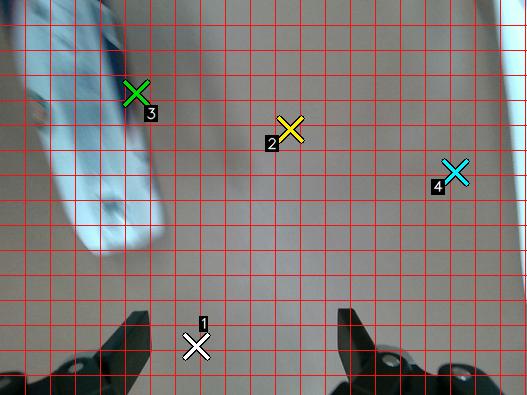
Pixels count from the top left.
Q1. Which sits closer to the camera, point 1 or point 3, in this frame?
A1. point 3

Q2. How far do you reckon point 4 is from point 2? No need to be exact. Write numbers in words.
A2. two hundred five millimetres

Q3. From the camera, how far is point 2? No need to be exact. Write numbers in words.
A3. three hundred twenty-nine millimetres

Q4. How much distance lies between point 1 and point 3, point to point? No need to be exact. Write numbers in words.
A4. two hundred seventy-nine millimetres

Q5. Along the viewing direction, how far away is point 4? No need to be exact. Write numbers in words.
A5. three hundred sixty-nine millimetres

